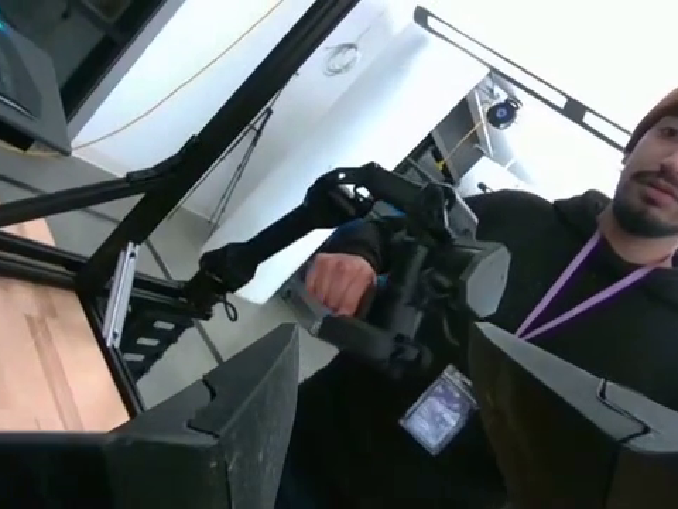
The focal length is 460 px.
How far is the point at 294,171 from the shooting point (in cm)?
314.0

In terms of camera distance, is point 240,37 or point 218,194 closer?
point 240,37

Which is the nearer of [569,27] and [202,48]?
[569,27]

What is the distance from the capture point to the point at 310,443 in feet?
2.711

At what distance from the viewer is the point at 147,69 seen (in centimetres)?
272.4

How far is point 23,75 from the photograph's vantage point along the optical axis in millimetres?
925

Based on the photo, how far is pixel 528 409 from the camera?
7.3 centimetres

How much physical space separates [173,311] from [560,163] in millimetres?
4190

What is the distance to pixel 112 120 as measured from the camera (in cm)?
278.4

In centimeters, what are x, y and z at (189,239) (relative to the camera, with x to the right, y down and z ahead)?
(-110.0, -10.9, 335.0)

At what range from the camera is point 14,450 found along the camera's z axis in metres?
0.034

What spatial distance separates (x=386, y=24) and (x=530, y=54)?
3.292ft

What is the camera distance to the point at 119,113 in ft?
9.118

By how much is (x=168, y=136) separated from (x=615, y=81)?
8.564 feet

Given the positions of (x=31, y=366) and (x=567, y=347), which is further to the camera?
(x=567, y=347)

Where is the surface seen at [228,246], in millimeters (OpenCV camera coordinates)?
(-216, -15, 885)

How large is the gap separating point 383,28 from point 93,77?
6.244 feet

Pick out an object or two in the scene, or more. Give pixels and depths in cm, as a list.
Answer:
- person (608, 270): 66.4 cm
